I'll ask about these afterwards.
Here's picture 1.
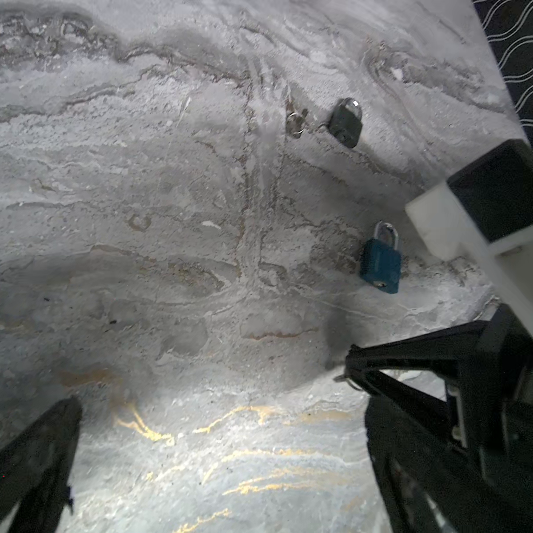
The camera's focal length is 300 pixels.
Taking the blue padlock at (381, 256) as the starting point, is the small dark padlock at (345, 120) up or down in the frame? up
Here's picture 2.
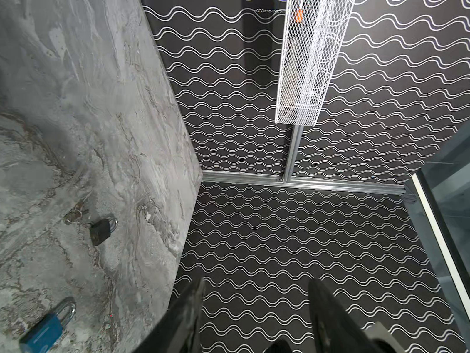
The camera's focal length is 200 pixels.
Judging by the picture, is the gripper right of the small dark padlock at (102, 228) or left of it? right
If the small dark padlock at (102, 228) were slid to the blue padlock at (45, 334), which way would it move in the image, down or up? down
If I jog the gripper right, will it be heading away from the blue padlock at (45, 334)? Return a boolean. true
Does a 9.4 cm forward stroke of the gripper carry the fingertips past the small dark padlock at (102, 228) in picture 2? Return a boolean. false
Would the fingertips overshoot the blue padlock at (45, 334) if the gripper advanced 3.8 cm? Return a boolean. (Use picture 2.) false
